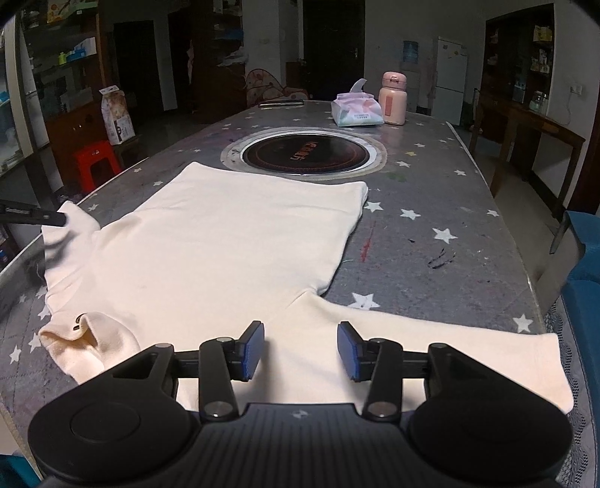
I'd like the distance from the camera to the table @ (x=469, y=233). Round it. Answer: 11 inches
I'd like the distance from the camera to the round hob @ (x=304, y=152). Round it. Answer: 19 inches
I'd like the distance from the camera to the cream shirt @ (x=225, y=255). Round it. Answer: 10 inches
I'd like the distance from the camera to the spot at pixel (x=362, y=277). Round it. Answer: 9 inches
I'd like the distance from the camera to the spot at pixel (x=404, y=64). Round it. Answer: 135 inches
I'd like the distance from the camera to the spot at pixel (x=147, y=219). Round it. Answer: 12 inches
